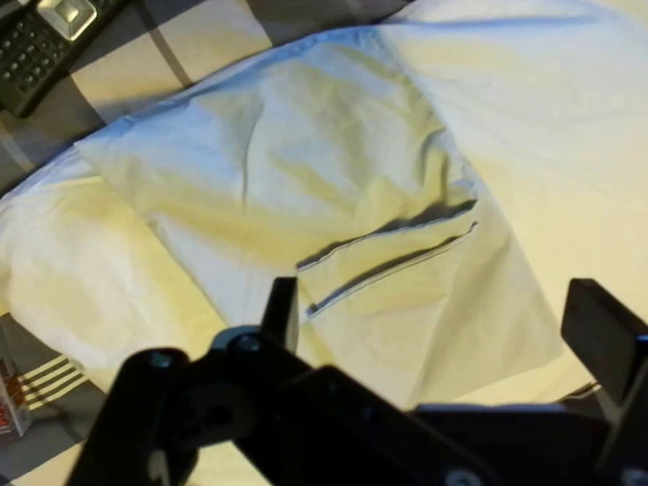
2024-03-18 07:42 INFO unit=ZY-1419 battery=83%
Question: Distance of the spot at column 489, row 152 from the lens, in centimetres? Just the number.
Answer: 38.6

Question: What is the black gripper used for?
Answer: It is used for grasping and holding objects.

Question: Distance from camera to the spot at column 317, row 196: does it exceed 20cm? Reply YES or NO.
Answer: YES

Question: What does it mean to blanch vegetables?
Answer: Boil briefly, then chill in ice water

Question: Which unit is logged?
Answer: ZY-1419

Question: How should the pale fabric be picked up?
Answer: Pinch a loose fold gently and lift slowly so the cloth doesn't snag or slip.

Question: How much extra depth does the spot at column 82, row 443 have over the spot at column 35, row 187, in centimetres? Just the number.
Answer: 10.7

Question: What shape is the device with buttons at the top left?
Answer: It is long and roughly rectangular.

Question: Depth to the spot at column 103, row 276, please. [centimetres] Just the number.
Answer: 40.4

